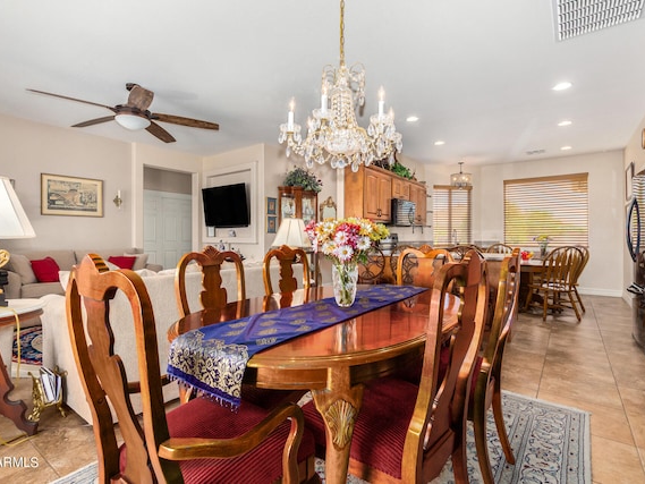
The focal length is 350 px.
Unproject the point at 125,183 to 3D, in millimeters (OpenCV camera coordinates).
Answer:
(-3183, -950, 5718)

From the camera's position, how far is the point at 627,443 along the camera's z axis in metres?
1.94

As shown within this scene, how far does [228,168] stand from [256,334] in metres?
5.40

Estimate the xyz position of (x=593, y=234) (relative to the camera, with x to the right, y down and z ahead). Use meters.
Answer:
(5.17, -0.15, 6.78)

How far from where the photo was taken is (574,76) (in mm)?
3422

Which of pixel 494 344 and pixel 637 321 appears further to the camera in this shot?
pixel 637 321

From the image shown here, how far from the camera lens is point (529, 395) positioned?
2.54 meters

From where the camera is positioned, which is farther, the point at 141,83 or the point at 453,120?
the point at 453,120

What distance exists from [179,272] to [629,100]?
5.11 metres

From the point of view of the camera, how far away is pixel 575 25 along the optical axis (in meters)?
2.58

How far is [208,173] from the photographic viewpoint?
21.7ft

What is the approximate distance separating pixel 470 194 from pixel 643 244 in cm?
487

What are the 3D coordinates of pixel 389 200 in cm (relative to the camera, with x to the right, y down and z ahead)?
(117, -73, 618)

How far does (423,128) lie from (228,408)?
15.6 ft

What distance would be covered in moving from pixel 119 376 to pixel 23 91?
4439 millimetres

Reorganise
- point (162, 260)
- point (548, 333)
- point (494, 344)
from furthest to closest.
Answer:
1. point (162, 260)
2. point (548, 333)
3. point (494, 344)

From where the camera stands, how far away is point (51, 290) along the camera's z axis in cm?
435

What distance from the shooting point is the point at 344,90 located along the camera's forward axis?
8.92ft

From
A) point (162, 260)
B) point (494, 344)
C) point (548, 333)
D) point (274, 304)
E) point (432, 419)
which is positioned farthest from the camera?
point (162, 260)

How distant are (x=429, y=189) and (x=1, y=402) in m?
7.51

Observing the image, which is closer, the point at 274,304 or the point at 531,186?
the point at 274,304

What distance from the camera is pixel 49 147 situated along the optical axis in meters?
4.94

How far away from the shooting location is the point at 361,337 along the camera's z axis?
1235 millimetres
